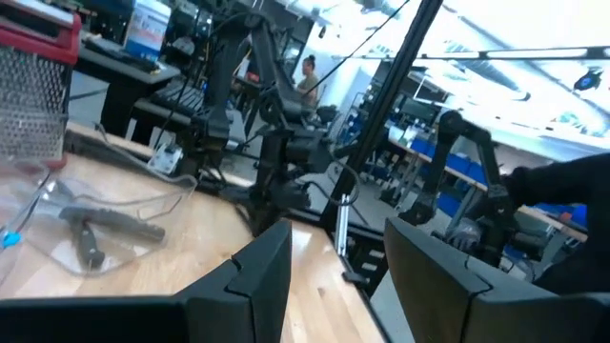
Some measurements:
Measured from the camera, the farther of the point at (540, 142) and the point at (240, 323) is the point at (540, 142).
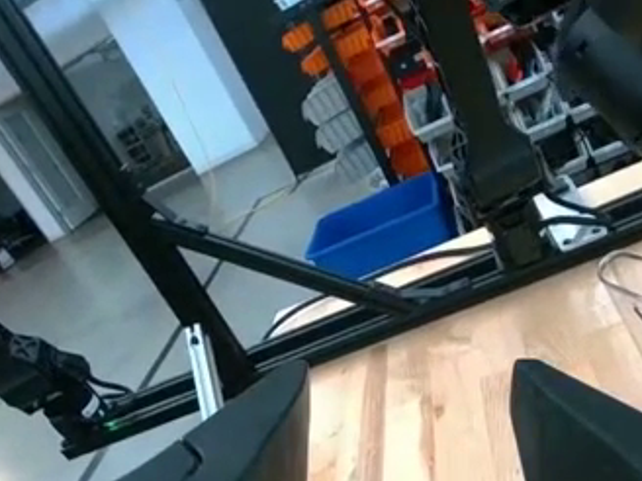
Measured from the camera, the farther of the point at (63, 239) and the point at (370, 116) is the point at (63, 239).
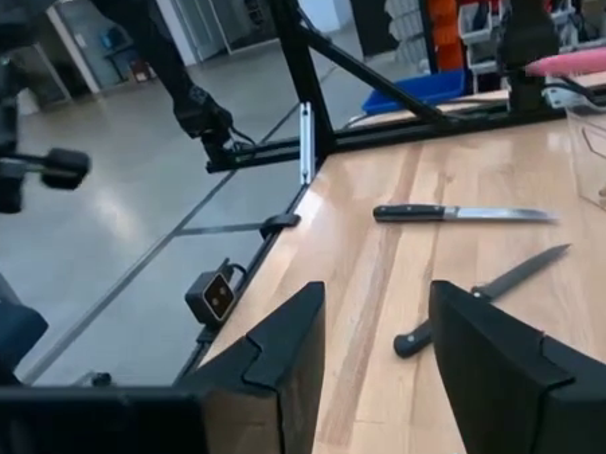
Measured from the camera, the farther of the point at (178, 188) and the point at (500, 237) is the point at (178, 188).
